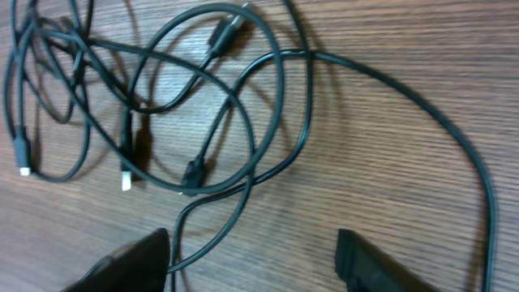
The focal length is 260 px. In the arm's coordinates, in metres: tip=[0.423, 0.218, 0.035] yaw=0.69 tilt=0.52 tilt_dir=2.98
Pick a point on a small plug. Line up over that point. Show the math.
Small plug: pixel (22, 144)
Where the gripper would land: (288, 208)
Gap right in the image ≈ -0.224 m
Gap up in the image ≈ 0.030 m
Image right, in the arm's axes = (cos(yaw), sin(yaw)) = (cos(0.69), sin(0.69)) = (0.771, 0.637)
Image up, in the arm's axes = (-sin(yaw), cos(yaw)) = (-0.637, 0.771)
Move = gap right * image right + gap up * image up = -0.224 * (0.771, 0.637) + 0.030 * (-0.637, 0.771) = (-0.192, -0.120) m
New position = tip + move = (0.423, 0.218) + (-0.192, -0.120) = (0.231, 0.098) m
Length of the move = sqrt((-0.192)^2 + (-0.120)^2) = 0.226 m
Lined up to begin with (within 0.02 m)? 0.226 >= 0.02, so no
